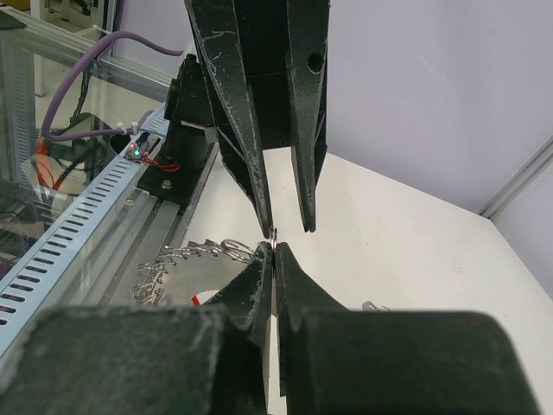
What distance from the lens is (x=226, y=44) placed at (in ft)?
0.512

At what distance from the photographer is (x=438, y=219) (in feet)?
2.400

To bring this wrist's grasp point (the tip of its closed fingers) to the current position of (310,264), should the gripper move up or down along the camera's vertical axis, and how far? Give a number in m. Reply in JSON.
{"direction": "down", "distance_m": 0.055}

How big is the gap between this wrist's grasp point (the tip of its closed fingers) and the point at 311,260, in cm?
31.7

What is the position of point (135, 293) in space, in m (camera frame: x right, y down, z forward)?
(-0.134, 0.079, 0.315)

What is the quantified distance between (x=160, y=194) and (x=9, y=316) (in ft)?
0.693

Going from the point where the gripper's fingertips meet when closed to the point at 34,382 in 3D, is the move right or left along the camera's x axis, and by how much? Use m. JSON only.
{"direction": "left", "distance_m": 0.020}

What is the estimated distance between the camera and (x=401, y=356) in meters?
0.031

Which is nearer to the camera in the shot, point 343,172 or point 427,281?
point 427,281

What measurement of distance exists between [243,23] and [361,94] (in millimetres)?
636

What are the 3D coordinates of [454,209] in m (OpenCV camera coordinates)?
(0.428, 0.000, 0.811)

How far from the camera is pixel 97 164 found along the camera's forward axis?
453 millimetres

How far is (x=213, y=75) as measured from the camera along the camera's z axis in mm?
158

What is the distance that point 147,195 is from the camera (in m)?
0.432

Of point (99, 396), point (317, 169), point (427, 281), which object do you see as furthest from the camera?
point (427, 281)

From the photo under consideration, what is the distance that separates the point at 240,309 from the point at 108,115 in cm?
67.2

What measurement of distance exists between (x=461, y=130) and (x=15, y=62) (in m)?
0.958

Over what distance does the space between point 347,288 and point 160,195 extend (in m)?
0.275

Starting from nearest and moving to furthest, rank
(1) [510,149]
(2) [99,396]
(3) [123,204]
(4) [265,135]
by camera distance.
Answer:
(2) [99,396] → (4) [265,135] → (3) [123,204] → (1) [510,149]

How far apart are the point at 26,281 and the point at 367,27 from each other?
0.692m

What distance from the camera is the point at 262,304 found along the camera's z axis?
83 mm

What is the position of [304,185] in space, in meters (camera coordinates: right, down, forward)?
(0.013, -0.011, 0.159)

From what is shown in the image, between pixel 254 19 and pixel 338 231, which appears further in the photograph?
pixel 338 231

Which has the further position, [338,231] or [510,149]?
[510,149]

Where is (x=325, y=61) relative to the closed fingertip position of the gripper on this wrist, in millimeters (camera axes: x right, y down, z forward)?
(25, -91, 18)

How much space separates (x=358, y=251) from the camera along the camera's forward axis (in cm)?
51.9

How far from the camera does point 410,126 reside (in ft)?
2.565
